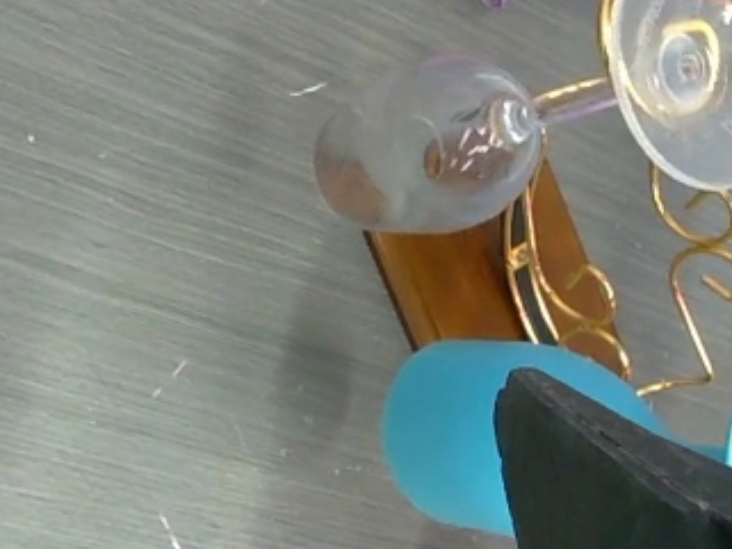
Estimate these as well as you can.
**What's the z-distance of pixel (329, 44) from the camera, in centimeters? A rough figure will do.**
Roughly 52 cm from the viewpoint.

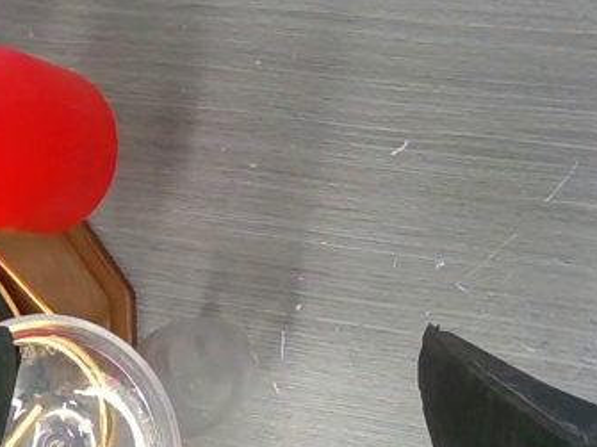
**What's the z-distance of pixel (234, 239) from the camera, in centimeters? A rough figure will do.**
Roughly 43 cm from the viewpoint.

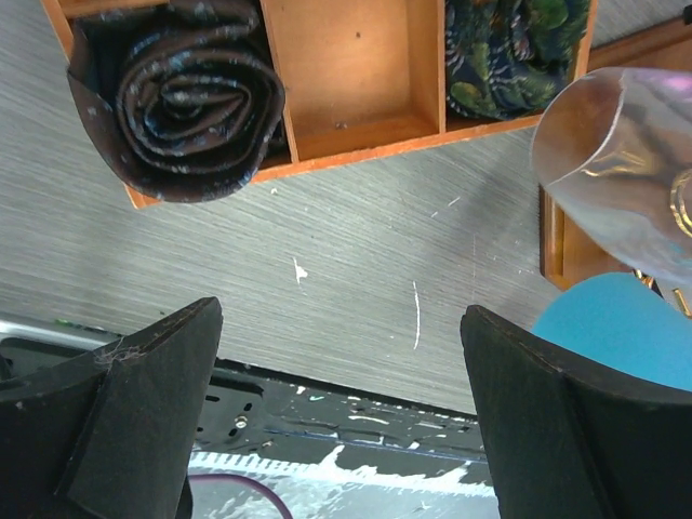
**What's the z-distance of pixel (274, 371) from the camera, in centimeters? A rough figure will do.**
Roughly 38 cm from the viewpoint.

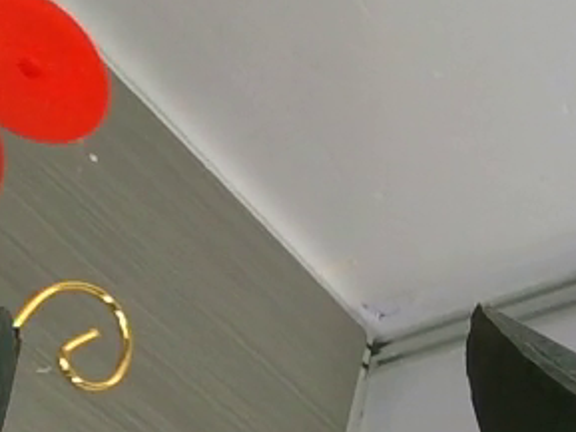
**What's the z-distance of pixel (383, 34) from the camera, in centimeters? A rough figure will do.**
Roughly 72 cm from the viewpoint.

